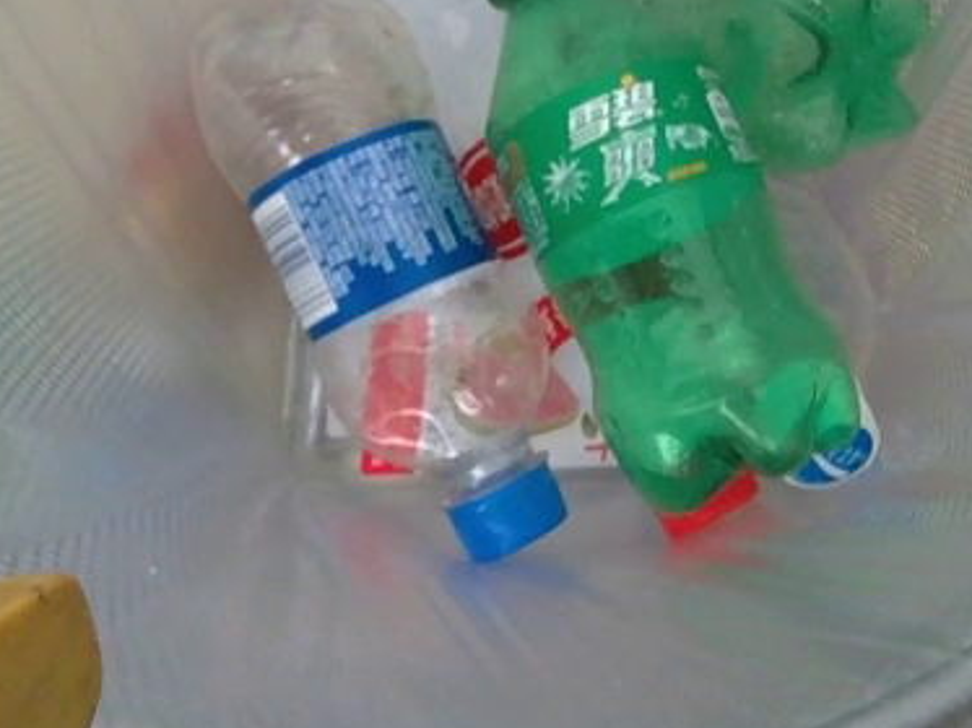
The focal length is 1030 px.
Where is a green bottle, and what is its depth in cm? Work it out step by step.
Location: (627, 159)
Edges: (529, 238), (747, 141)
Span in the image = √((747 - 529)² + (238 - 141)²) = 239 px
True span ≈ 5.6 cm
Depth = focal length × true span / span in the image = 1030 × 5.6 / 239 = 24.1 cm
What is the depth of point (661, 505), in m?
0.242
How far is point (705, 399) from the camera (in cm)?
22.9
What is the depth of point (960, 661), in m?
0.115
